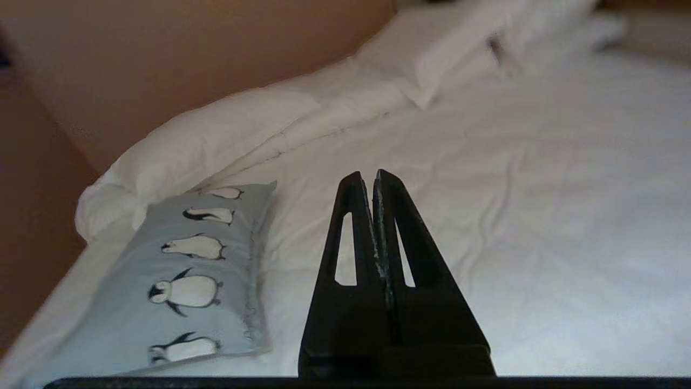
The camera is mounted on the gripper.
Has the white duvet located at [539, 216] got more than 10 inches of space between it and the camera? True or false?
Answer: True.
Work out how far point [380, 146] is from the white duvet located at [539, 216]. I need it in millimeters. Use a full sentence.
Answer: Point [380, 146] and the white duvet located at [539, 216] sit about 561 millimeters from each other.
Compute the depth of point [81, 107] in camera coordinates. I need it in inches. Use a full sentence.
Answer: In camera coordinates, point [81, 107] has a depth of 87.7 inches.
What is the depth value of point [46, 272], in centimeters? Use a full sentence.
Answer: The range from the camera to point [46, 272] is 183.2 centimeters.
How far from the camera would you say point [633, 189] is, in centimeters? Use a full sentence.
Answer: The z-distance from the camera to point [633, 189] is 70.1 centimeters.
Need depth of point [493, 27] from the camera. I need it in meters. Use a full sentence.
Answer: The z-distance from the camera to point [493, 27] is 1.221 meters.
